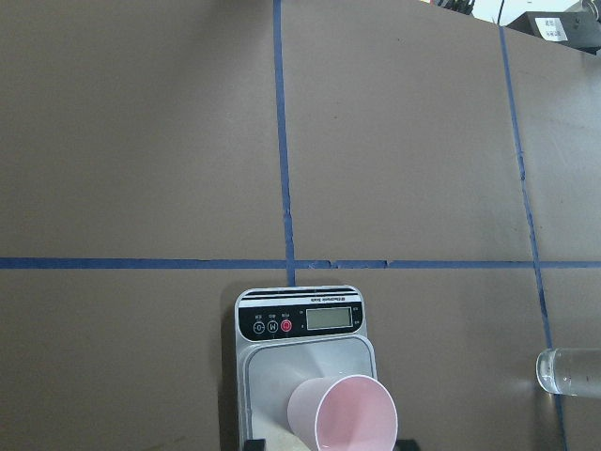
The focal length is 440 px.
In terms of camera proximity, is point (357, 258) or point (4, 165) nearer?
point (4, 165)

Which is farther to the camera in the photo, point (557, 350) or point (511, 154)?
point (511, 154)

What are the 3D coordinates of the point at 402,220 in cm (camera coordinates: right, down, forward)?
(12.9, -1.0, 55.8)

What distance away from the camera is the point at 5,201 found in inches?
15.15

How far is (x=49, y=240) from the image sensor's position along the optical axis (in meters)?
0.393

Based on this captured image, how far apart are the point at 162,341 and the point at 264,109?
27.8cm

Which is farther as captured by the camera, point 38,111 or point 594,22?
point 594,22

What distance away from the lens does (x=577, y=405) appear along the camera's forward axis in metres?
0.615

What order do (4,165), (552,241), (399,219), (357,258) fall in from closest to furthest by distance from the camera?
(4,165) < (357,258) < (399,219) < (552,241)

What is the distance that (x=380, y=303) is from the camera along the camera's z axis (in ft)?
1.703

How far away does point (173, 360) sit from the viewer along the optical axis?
1.357ft

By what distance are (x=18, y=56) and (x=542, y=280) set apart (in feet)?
2.308

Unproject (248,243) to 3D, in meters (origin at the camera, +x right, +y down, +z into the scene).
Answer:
(-0.056, 0.017, 0.468)

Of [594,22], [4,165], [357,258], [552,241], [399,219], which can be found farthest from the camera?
[594,22]

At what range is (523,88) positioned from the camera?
71.1 cm

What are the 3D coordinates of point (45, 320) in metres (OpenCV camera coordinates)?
(-0.222, 0.081, 0.379)

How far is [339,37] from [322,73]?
0.065 metres

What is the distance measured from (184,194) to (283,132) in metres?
0.141

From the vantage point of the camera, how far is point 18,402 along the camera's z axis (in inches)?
14.11

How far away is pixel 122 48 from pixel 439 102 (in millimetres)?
421

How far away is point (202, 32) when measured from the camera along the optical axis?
0.497m

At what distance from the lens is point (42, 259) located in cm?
38.7

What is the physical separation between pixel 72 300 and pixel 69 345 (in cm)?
3.9
